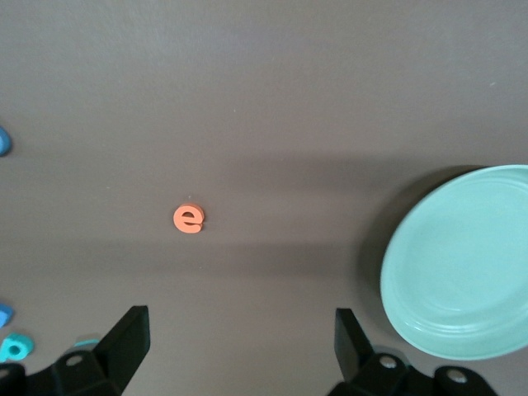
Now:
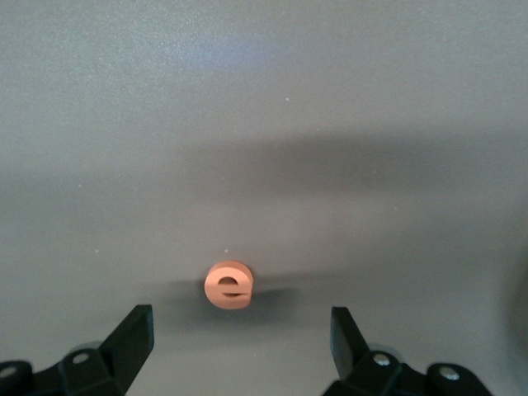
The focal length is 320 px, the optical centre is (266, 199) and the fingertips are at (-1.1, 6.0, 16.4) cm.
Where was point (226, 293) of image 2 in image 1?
[186, 222]
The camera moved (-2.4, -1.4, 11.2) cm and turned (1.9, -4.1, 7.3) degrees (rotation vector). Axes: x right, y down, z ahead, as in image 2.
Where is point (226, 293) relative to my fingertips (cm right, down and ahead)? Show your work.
Match in image 1: (186, 222)
Lens distortion: small
With the camera's turn undone = (186, 222) rotated by (-1.9, 4.1, -7.3) degrees = (214, 241)
Parallax in y = 241 - 293 = -52 px
Pixels from centre = 241 - 199 = 42 px
Depth = (focal length * move down - pixels from centre * move ahead) / parallax = (320 * (-1.4) - 42 * 11.2) / (-52) = (-448 - 470.4) / (-52) = -918.4 / (-52) = 17.7 cm
Right of the camera = (x - centre x) * depth / focal length = (226 - 266) * 17.7 / 320 = -2.2 cm
Down from the camera = (y - centre y) * depth / focal length = (293 - 199) * 17.7 / 320 = 5.2 cm
Offset = (right, down, depth) - fingertips = (-2.2, 5.2, 17.7) - (-1.1, 6.0, 16.4) = (-1.1, -0.8, 1.3) cm
Between the fingers? maybe
